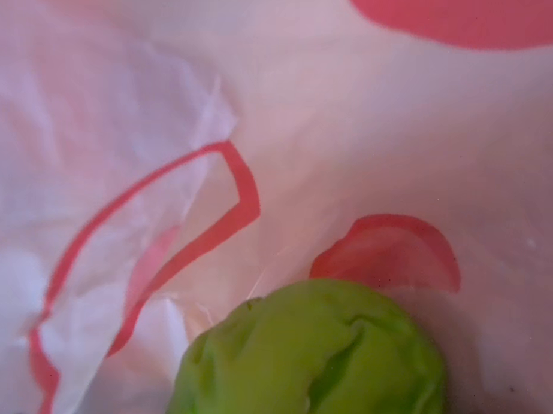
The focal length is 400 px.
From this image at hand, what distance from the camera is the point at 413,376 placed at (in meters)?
0.090

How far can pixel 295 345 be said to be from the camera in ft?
0.290

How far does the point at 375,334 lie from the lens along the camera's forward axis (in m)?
0.090

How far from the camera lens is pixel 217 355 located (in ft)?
0.319

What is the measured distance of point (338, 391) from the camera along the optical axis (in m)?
0.084

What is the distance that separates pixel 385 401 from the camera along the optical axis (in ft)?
0.280

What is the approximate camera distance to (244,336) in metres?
0.097
